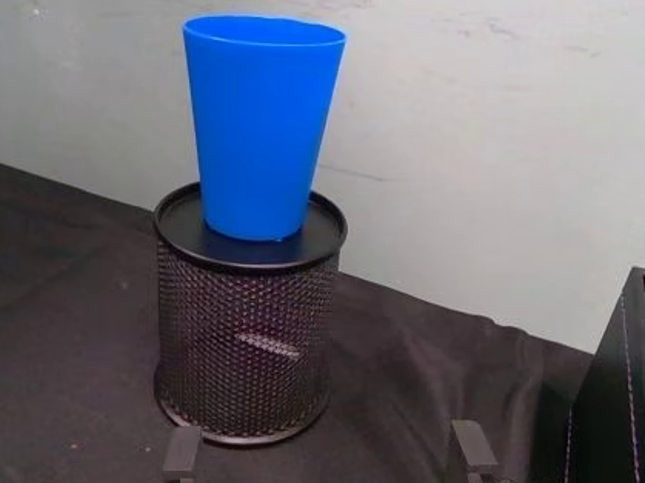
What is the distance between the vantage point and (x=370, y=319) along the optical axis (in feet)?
1.212

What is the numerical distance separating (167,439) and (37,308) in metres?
0.129

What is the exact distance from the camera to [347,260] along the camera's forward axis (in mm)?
775

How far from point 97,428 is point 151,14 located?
59.7 centimetres

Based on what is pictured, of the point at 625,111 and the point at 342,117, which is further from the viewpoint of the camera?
the point at 342,117

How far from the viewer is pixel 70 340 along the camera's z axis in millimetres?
322

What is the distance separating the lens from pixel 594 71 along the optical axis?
58.4cm

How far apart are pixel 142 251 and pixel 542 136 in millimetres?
422

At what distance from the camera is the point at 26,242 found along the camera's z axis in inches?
15.97

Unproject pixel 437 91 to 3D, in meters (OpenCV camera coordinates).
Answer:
(0.120, -0.157, 0.644)

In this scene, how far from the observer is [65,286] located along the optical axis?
1.194 feet

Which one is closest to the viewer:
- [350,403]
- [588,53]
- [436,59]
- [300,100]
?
[300,100]

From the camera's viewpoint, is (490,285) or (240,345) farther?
(490,285)

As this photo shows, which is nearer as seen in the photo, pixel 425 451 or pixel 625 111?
pixel 425 451

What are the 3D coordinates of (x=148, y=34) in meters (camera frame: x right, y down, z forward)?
(-0.218, -0.259, 0.745)

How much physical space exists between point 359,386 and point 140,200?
630 mm

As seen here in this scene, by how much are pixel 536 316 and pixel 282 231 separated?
536mm

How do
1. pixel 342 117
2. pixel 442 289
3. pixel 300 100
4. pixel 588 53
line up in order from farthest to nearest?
pixel 442 289 → pixel 342 117 → pixel 588 53 → pixel 300 100

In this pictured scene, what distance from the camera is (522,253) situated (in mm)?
683

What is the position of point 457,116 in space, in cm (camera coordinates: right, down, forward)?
(14.1, -13.2, 64.8)

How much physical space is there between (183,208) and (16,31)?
0.721 m

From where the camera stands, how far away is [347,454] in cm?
27.6

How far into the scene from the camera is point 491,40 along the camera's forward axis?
0.605 meters
